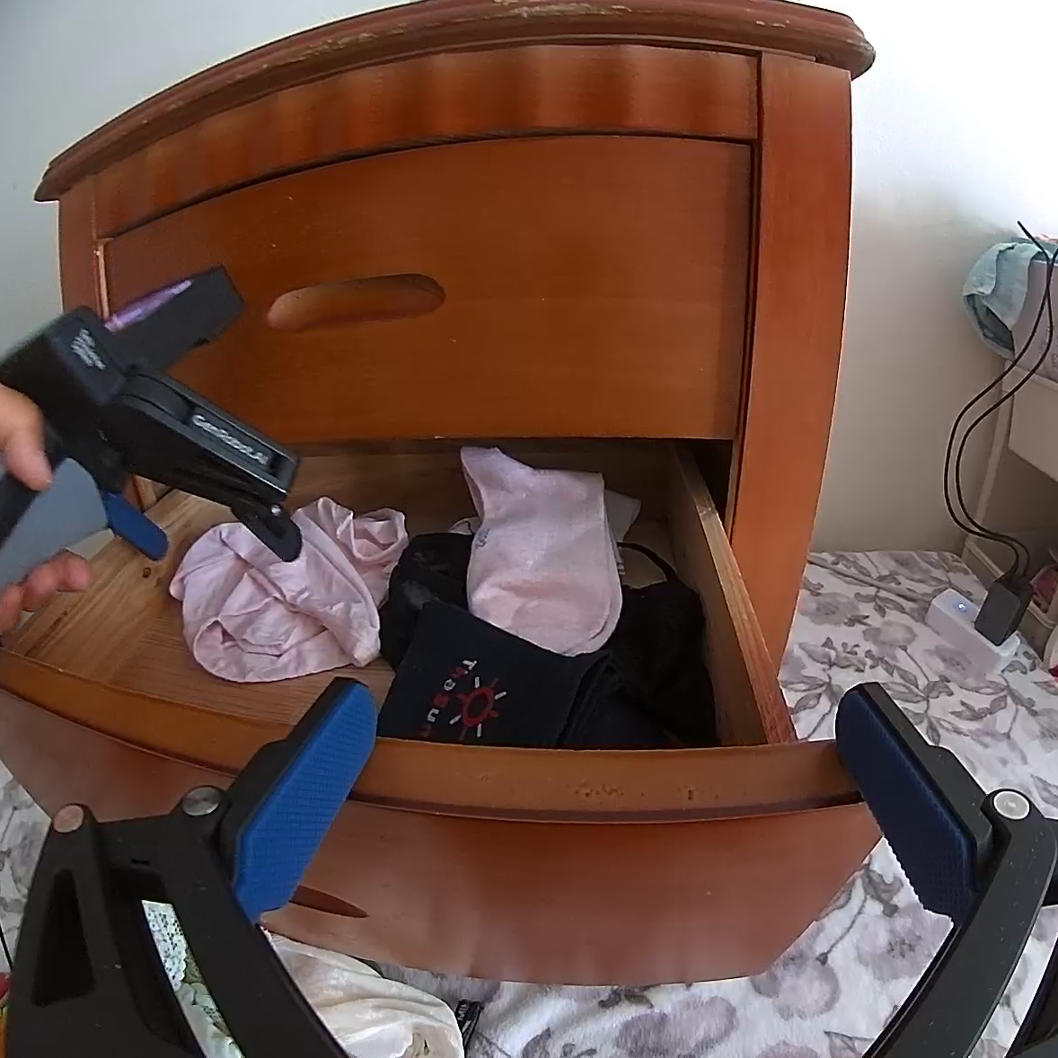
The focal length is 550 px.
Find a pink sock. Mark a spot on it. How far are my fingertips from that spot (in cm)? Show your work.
Where the fingertips would meet: pixel (609, 673), depth ≈ 12.9 cm
Pink sock: pixel (541, 546), depth ≈ 29.8 cm
Forward = object depth − fingertip depth = 29.8 − 12.9 = 16.9 cm
Right of the fingertips ≈ -3.6 cm
Down from the fingertips ≈ -2.3 cm
Straight-line distance = √(forward² + right² + down²) = √(16.9² + (-3.6)² + (-2.3)²) = 17.4 cm
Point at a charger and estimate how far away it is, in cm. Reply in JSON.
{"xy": [1004, 609], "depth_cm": 45.3}
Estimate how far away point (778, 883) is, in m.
0.114
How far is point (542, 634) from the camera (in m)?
0.260
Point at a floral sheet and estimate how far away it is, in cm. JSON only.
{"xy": [906, 663], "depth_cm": 49.6}
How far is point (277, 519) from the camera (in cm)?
21.7
